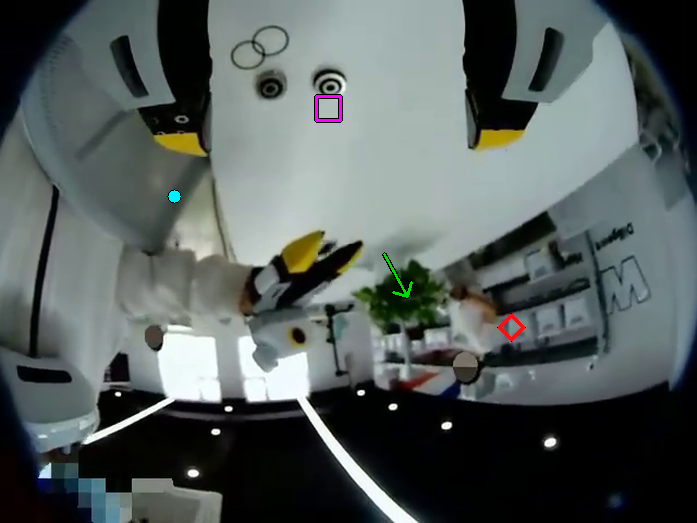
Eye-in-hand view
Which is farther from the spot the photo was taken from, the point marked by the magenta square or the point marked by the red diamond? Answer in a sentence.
Of the pair the point marked by the magenta square and the point marked by the red diamond, the one farther out is the point marked by the red diamond.

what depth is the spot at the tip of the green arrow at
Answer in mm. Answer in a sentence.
The distance from the camera to the spot at the tip of the green arrow is 826mm.

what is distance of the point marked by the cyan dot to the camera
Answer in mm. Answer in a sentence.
The range from the camera to the point marked by the cyan dot is 298mm.

